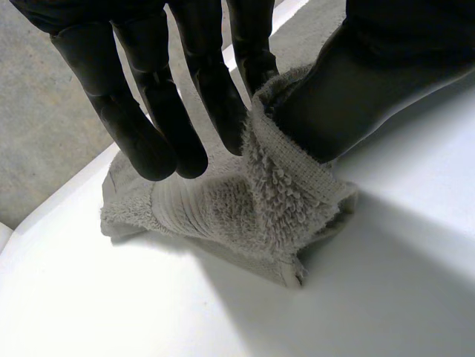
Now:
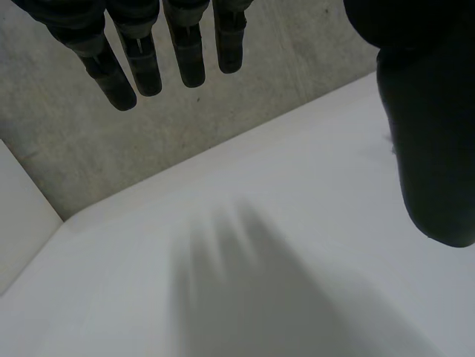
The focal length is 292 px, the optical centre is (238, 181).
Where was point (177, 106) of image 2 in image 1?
[87, 97]
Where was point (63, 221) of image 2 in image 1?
[13, 229]
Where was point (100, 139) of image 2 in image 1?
[23, 146]
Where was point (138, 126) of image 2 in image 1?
[56, 124]
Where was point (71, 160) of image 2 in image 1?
[1, 172]
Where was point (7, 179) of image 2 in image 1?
out of view
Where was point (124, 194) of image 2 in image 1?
[63, 189]
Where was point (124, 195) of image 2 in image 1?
[63, 189]
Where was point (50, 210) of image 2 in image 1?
out of view
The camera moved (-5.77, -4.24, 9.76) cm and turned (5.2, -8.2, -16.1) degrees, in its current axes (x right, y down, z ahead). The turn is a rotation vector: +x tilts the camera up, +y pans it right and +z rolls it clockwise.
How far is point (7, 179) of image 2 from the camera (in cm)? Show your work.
In image 1: out of view, so can't triangulate
Estimated depth ~ 49.3 cm
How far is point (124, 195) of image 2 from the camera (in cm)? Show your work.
In image 1: (63, 189)
Lens distortion: small
Corrected for the turn = (63, 189) rotated by (-5.2, 8.2, 16.1) degrees = (116, 174)
Disparity in y = 174 - 195 = -21 px
Pixels from centre = 174 - 181 = -7 px
Depth = (focal length * move down - pixels from centre * move ahead) / disparity = (292 * (-4.24) - (-7) * 9.76) / (-21) = (-1238.08 - (-68.32)) / (-21) = -1169.76 / (-21) = 55.7 cm
